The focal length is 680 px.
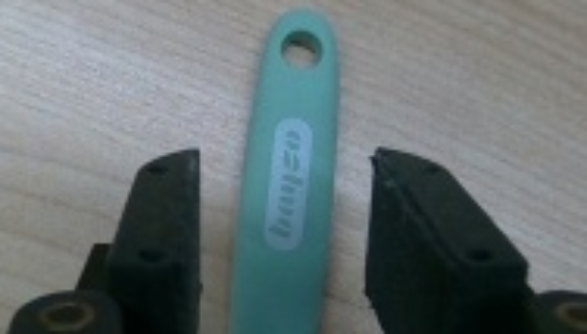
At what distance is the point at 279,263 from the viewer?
5.10 inches

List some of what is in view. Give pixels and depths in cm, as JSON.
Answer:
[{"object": "flat mint handle", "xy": [285, 257], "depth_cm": 13.0}]

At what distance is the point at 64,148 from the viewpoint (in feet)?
0.43

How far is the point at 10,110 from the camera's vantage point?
13.2 centimetres

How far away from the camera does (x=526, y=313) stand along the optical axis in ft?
0.24

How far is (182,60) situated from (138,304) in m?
0.07

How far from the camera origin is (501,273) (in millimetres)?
74

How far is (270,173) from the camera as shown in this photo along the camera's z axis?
0.13m

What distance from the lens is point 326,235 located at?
0.13 m

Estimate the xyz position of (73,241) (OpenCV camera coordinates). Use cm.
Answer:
(-4.4, 1.5, 13.1)

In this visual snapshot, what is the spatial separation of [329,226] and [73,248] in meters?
0.05

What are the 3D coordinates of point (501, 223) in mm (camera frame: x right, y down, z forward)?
(41, 11, 139)

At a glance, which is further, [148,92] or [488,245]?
[148,92]

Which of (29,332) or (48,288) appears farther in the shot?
(48,288)

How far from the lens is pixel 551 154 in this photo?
0.463 feet

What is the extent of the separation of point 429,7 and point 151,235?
0.09 meters

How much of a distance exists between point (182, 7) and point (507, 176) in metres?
0.07
